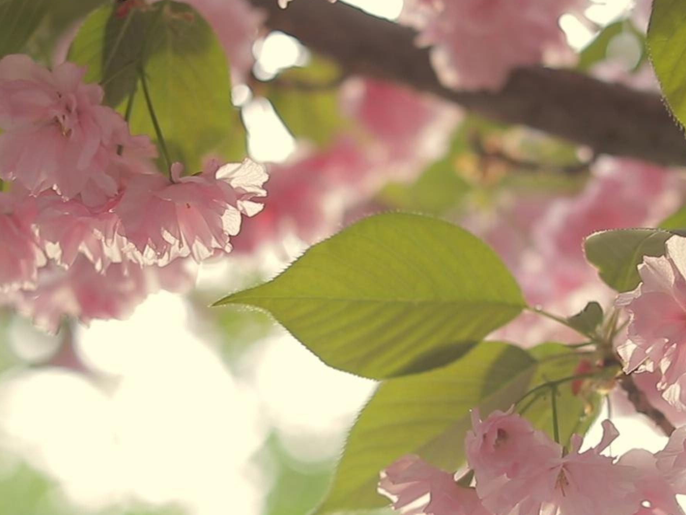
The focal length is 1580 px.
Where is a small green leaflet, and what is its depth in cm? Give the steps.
Location: (392, 295)
Edge pixels: (219, 304), (517, 289)
Apparent span = √((517 − 219)² + (304 − 289)²) = 298 px
Real span ≈ 8.1 cm
Depth = focal length × real span ÷ apparent span = 1580 × 8.1 ÷ 298 = 42.9 cm
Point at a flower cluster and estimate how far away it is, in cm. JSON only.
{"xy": [643, 483], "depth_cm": 40.7}
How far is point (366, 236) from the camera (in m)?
0.422
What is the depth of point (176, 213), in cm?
41.6
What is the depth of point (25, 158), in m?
0.402
